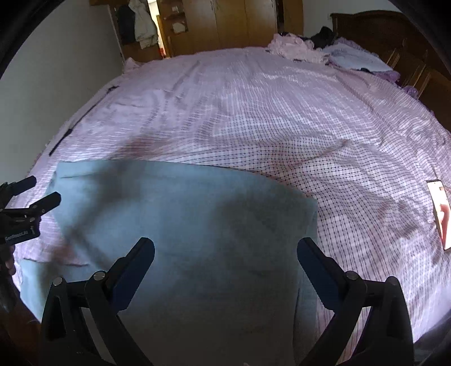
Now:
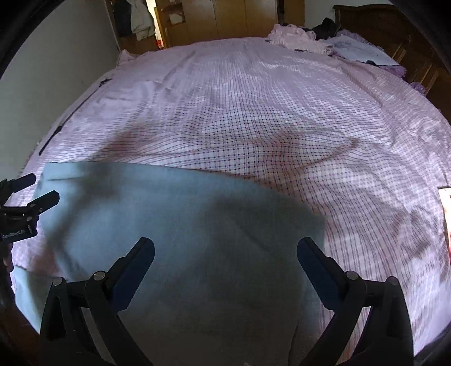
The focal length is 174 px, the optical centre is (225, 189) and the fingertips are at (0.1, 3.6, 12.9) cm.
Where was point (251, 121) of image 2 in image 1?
[254, 126]
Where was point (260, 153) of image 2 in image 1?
[262, 152]
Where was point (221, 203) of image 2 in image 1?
[229, 195]
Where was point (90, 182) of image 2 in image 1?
[109, 178]
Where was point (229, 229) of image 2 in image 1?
[235, 219]
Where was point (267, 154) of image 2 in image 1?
[268, 153]
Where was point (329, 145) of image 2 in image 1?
[321, 145]
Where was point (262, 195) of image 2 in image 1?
[265, 185]
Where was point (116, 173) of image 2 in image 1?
[135, 169]
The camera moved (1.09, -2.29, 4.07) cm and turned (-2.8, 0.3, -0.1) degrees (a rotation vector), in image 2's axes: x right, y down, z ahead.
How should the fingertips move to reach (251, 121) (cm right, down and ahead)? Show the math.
Same point in image 1: (254, 126)
Lens distortion: small
Without the rotation = (254, 126) rotated by (2.8, -0.3, 0.1) degrees = (254, 116)
Parallax in y = 116 - 121 = -5 px, too small to triangulate
Depth ≈ 25.5 cm
Right of the camera ≈ 4.1 cm
Down from the camera ≈ -10.6 cm
From the fingertips = (right, down, depth) - fingertips = (4.1, -10.6, 25.5) - (0.1, 3.6, 12.9) = (4.0, -14.2, 12.6) cm
Between the fingers? no
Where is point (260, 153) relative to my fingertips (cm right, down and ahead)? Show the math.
Same point in image 1: (262, 152)
Lens distortion: small
Without the rotation = (262, 152) rotated by (2.8, -0.3, 0.1) degrees = (262, 143)
Parallax in y = 143 - 153 = -10 px
Pixels from centre = 143 - 189 = -46 px
Depth = (focal length * move down - pixels from centre * move ahead) / parallax = (174 * (-2.29) - (-46) * 4.07) / (-10) = (-398.46 - (-187.22)) / (-10) = -211.24 / (-10) = 21.1 cm
Right of the camera ≈ 4.4 cm
Down from the camera ≈ -4.6 cm
From the fingertips = (right, down, depth) - fingertips = (4.4, -4.6, 21.1) - (0.1, 3.6, 12.9) = (4.3, -8.2, 8.2) cm
Between the fingers? no
